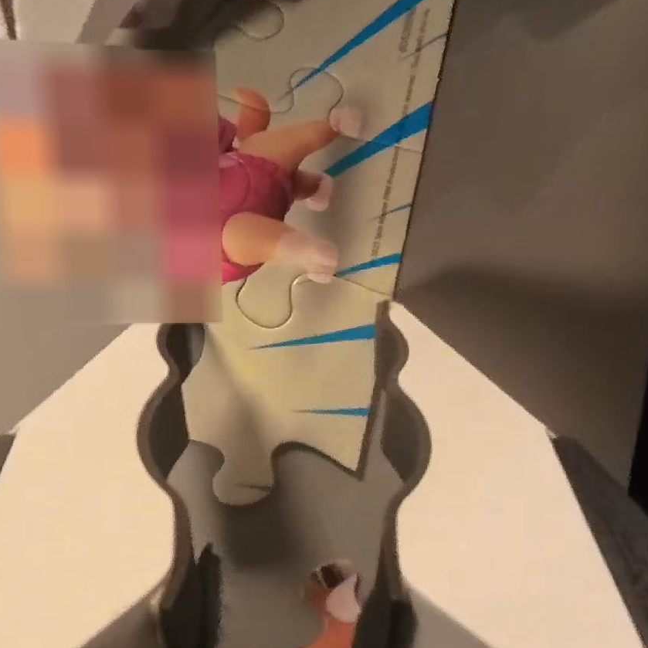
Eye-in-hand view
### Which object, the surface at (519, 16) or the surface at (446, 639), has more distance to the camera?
The surface at (519, 16)

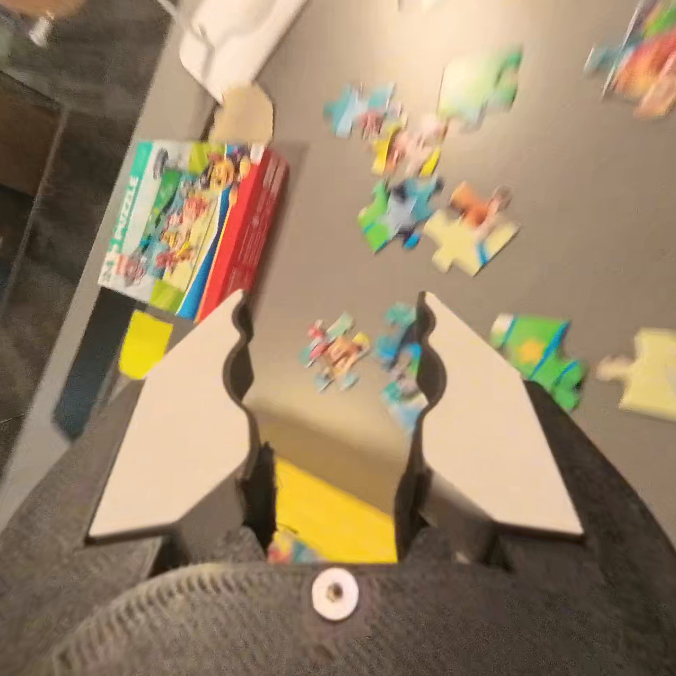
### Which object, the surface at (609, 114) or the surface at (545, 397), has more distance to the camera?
The surface at (609, 114)

